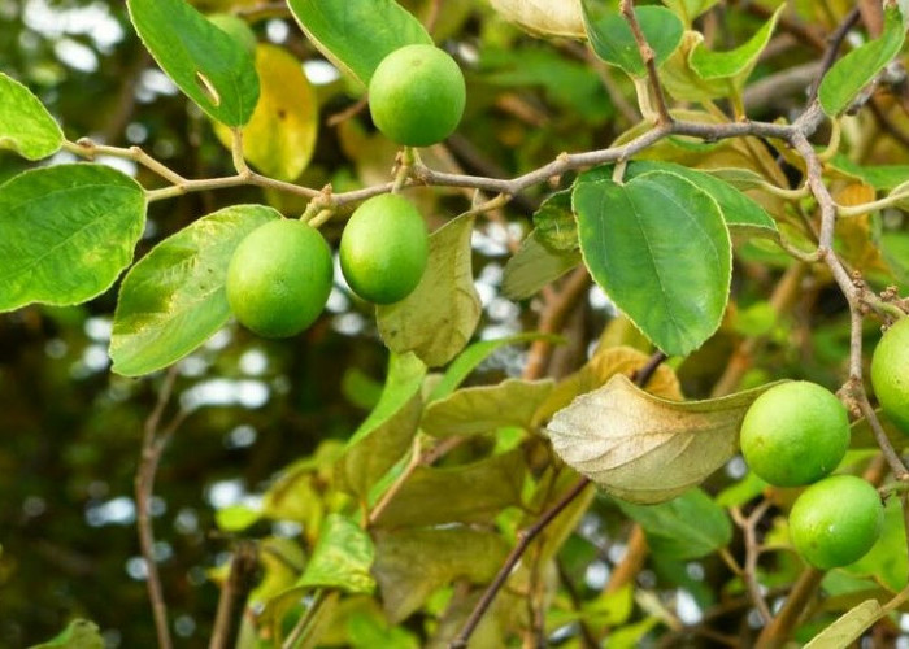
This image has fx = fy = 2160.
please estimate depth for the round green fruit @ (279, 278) 46.5 centimetres
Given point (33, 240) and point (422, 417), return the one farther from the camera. point (422, 417)
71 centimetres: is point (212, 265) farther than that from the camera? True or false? false
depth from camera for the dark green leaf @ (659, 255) 48.3 centimetres
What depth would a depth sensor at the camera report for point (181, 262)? 49.9 centimetres
